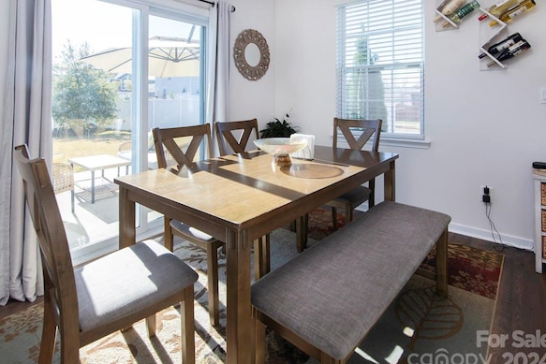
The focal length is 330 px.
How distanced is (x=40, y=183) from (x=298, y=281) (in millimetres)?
894

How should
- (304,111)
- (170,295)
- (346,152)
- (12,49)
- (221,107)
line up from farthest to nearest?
1. (304,111)
2. (221,107)
3. (346,152)
4. (12,49)
5. (170,295)

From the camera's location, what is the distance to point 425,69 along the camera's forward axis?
295cm

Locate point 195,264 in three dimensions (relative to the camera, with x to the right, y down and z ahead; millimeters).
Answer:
(-570, 606, 2410)

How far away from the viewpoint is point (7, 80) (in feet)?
6.27

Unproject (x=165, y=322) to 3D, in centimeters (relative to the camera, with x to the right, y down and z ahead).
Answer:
(-58, 76, 178)

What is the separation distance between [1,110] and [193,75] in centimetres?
162

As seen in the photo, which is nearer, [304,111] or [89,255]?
[89,255]

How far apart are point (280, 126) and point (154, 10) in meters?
1.66

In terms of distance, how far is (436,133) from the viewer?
9.74 feet

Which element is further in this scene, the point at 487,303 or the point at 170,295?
the point at 487,303

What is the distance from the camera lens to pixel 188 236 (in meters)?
1.79

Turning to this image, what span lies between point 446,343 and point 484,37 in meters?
2.33

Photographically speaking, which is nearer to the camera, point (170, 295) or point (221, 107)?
point (170, 295)

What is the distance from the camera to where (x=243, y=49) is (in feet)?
11.7

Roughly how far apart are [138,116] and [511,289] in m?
2.99

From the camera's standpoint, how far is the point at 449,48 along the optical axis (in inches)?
110

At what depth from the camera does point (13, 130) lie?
6.28ft

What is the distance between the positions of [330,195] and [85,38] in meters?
2.10

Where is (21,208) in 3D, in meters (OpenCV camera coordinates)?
(-1.49, 0.16, 1.95)

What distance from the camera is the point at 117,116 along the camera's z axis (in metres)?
2.66

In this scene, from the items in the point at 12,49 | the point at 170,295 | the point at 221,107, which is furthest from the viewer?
the point at 221,107

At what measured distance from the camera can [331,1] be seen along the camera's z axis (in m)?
3.47
